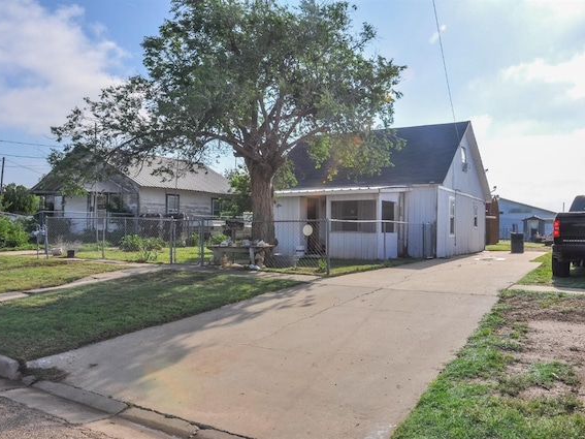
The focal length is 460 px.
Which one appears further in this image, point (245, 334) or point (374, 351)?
point (245, 334)

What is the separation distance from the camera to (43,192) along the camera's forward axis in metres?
31.1

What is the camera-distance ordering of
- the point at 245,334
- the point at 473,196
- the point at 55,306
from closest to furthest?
the point at 245,334 → the point at 55,306 → the point at 473,196

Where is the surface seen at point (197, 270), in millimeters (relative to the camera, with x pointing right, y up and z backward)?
(-2504, -1333, -12226)

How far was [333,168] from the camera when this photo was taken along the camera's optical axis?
16.3m

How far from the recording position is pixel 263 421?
12.1 feet

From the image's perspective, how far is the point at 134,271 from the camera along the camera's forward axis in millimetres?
12365

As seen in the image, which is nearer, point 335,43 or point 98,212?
point 335,43

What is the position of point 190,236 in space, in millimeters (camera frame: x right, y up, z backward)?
(-5383, -869, -24416)

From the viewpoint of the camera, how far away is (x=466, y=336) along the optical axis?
5733 mm

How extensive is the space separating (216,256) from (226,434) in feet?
32.5

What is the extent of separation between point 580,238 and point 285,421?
851 cm

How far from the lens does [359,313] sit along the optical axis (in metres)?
7.19

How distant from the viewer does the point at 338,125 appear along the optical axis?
11.9 metres

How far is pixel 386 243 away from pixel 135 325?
1113cm

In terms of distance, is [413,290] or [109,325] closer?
[109,325]

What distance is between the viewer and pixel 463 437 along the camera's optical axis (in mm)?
3139

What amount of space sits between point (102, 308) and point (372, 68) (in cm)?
876

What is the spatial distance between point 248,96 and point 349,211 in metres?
8.61

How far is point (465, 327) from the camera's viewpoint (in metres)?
6.14

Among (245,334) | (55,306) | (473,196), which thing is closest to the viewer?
(245,334)

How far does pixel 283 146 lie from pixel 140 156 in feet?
12.7

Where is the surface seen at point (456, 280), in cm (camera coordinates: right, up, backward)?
(373, -138, -1058)
